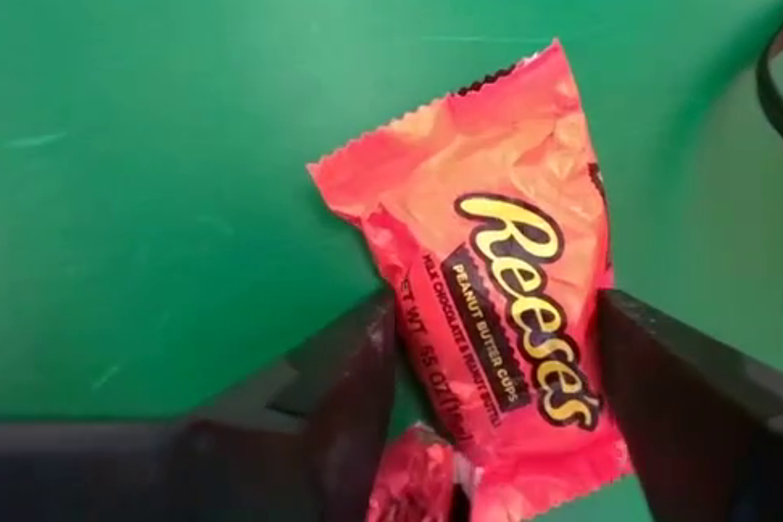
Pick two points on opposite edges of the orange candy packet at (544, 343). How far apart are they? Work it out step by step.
True size ~ 7.7 cm
Opposite edges: (432, 102), (608, 480)
Size in the image = sqrt((608 - 432)**2 + (480 - 102)**2) = 417 px
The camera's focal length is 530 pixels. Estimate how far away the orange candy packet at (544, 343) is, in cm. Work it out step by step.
Distance from the camera = focal length * true size / size in the image = 530 * 7.7 / 417 = 9.8 cm
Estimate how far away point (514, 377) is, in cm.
9.4
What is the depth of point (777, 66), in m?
0.132
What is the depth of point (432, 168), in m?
0.094
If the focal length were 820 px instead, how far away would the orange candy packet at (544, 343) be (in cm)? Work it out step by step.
Distance from the camera = focal length * true size / size in the image = 820 * 7.7 / 417 = 15.1 cm
